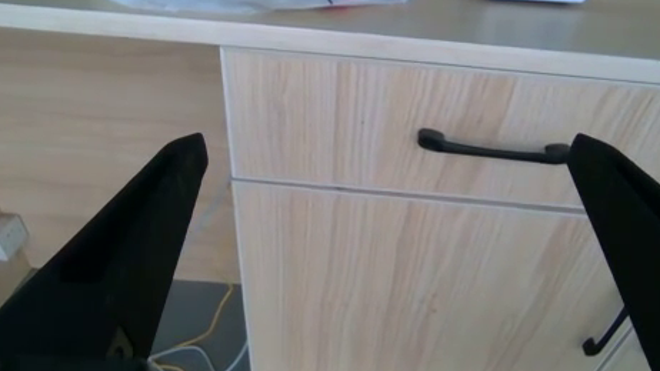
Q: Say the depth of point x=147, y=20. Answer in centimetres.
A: 34.1 centimetres or so.
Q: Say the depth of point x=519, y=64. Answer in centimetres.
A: 34.0 centimetres from the camera.
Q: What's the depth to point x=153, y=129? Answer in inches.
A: 38.7 inches or so.
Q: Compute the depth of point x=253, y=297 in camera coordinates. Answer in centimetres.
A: Roughly 55.0 centimetres.
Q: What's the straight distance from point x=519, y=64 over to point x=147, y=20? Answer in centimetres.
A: It's about 27.4 centimetres.
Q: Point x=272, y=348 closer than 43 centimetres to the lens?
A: nope
